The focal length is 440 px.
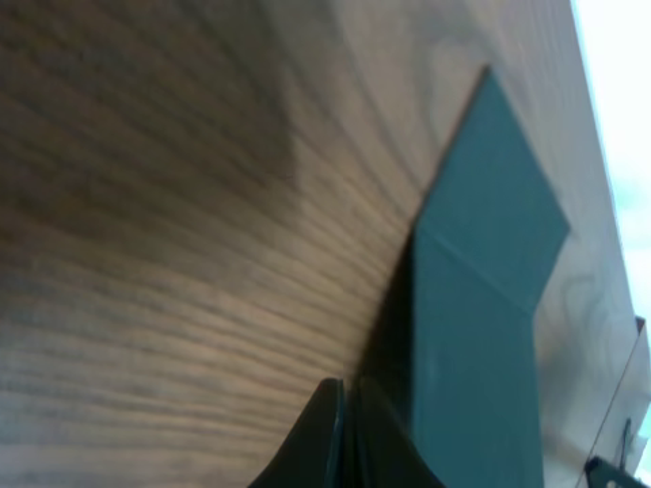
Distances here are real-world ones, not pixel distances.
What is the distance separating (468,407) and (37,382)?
180 mm

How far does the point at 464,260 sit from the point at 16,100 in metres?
0.194

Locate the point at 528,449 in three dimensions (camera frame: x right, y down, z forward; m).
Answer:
(0.129, 0.131, 0.272)

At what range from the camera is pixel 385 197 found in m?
0.167

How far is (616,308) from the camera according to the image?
1.979 feet

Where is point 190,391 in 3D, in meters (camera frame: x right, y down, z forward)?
(-0.039, 0.043, 0.130)

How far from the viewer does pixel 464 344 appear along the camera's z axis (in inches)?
8.58

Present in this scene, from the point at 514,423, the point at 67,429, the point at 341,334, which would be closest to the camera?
the point at 67,429

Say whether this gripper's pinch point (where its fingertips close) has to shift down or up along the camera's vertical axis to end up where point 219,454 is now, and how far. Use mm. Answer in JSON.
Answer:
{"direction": "down", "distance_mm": 35}

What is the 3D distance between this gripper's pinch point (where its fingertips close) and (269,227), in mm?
58

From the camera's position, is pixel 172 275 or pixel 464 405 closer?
pixel 172 275

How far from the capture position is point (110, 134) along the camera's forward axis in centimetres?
9.6

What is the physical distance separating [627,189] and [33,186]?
46.7 centimetres

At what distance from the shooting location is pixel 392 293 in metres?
0.190

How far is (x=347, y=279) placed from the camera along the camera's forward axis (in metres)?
0.165

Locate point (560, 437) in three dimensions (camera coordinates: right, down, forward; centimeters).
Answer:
(31.9, 26.2, 57.7)

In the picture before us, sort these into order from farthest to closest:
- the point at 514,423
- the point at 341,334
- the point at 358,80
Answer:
1. the point at 514,423
2. the point at 341,334
3. the point at 358,80

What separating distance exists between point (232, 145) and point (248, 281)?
40 mm

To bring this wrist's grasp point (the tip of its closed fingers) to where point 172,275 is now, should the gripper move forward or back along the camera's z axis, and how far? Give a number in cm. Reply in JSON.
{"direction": "forward", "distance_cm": 2.0}

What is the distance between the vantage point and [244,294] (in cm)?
13.4

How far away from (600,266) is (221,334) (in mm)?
460

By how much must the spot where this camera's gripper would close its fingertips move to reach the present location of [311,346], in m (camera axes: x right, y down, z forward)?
(-0.009, 0.004, 0.067)

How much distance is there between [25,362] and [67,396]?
0.014m

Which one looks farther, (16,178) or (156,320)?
(156,320)

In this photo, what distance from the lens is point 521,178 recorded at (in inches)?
9.76

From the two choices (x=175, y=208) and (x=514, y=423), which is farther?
(x=514, y=423)

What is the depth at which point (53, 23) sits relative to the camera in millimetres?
84
